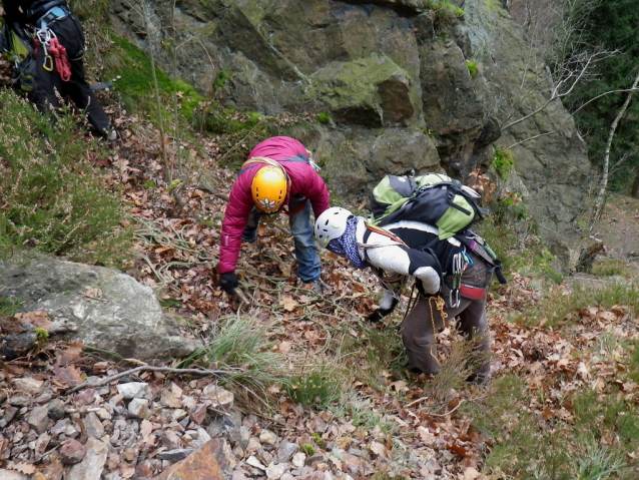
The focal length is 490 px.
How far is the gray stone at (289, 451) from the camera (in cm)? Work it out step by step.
Endpoints: (277, 450), (298, 450)
Real size ≈ 13.1 cm
Size in pixels = 298 - 277 = 21 px
Distance from the camera = focal length · real size / size in pixels = 490 · 13.1 / 21 = 305.7 cm
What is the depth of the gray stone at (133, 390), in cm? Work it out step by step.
Endpoints: (117, 391), (150, 389)
Real size ≈ 20.1 cm
Size in pixels = √((150 - 117)² + (391 - 389)²) = 33 px
Distance from the camera = focal length · real size / size in pixels = 490 · 20.1 / 33 = 298.5 cm
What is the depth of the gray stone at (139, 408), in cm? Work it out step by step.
Endpoints: (127, 408), (148, 408)
Real size ≈ 12.4 cm
Size in pixels = 148 - 127 = 21 px
Distance from the camera = focal length · real size / size in pixels = 490 · 12.4 / 21 = 289.3 cm
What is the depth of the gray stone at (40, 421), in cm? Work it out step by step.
Endpoints: (38, 405), (38, 434)
Real size ≈ 14.4 cm
Size in pixels = 434 - 405 = 29 px
Distance from the camera = focal length · real size / size in pixels = 490 · 14.4 / 29 = 243.3 cm
